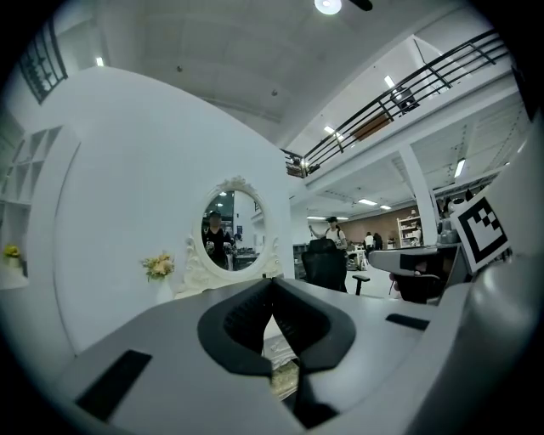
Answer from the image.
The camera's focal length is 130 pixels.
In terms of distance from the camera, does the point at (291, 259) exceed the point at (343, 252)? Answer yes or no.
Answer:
No
